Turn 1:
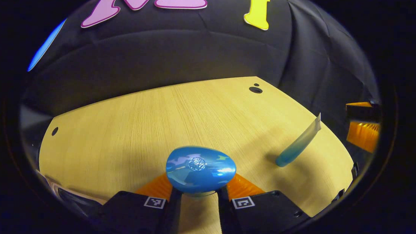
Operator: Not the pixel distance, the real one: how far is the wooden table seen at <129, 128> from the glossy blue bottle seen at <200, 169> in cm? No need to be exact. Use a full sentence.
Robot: The actual distance between the wooden table seen at <129, 128> and the glossy blue bottle seen at <200, 169> is close to 25 centimeters.
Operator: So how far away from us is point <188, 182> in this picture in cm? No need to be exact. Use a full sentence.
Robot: The camera sees point <188, 182> at a depth of 8 centimeters.
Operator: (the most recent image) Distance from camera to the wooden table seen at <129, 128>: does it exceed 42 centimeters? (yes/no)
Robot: No.
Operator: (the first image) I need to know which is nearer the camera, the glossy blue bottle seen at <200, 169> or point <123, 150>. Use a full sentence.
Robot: Between the glossy blue bottle seen at <200, 169> and point <123, 150>, the one that comes first in depth is the glossy blue bottle seen at <200, 169>.
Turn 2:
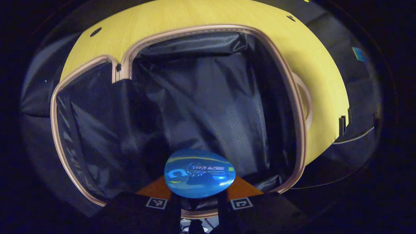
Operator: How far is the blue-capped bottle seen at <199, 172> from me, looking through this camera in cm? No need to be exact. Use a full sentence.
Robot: Along the camera's viewing axis, the blue-capped bottle seen at <199, 172> is 9 centimeters out.
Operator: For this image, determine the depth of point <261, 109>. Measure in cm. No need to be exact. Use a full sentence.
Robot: From the viewpoint of this photo, point <261, 109> is 23 centimeters away.
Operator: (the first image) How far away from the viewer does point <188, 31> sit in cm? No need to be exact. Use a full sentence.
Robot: Seen from the camera, point <188, 31> lies at a depth of 27 centimeters.
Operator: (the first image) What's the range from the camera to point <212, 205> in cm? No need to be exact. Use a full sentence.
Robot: The camera is separated from point <212, 205> by 14 centimeters.
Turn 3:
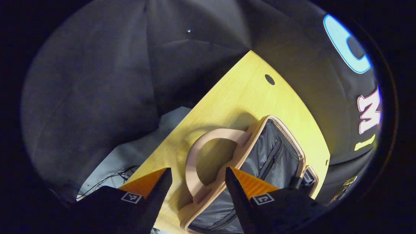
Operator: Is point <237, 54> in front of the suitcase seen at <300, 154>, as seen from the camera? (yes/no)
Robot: No.
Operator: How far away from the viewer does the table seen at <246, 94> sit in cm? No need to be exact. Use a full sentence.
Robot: The camera is separated from the table seen at <246, 94> by 31 centimeters.
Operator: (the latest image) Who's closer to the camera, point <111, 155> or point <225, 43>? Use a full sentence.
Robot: Comparing point <111, 155> and point <225, 43>, the smaller distance from the camera belongs to point <225, 43>.
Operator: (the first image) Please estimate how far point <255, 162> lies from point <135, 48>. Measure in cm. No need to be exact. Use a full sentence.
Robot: The distance from point <255, 162> to point <135, 48> is 44 centimeters.
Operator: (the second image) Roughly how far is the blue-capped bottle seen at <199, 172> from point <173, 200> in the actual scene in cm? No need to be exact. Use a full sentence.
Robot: The blue-capped bottle seen at <199, 172> and point <173, 200> are 4 centimeters apart.
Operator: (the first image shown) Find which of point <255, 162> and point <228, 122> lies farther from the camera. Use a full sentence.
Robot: Checking point <255, 162> against point <228, 122>, the farther from the camera turns out to be point <228, 122>.
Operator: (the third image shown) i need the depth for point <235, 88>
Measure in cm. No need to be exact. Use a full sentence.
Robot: Point <235, 88> appears at a camera distance of 30 centimeters.
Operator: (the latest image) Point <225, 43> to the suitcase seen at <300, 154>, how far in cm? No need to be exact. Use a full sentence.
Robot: The direct distance between point <225, 43> and the suitcase seen at <300, 154> works out to 54 centimeters.
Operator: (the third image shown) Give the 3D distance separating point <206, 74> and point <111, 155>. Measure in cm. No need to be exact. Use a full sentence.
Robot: Point <206, 74> and point <111, 155> are 92 centimeters apart.
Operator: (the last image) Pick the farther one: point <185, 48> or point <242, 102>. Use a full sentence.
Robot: Seen from the camera, of point <185, 48> and point <242, 102> the further one is point <185, 48>.
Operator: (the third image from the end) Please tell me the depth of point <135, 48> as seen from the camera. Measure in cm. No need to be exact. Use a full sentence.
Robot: The camera sees point <135, 48> at a depth of 25 centimeters.
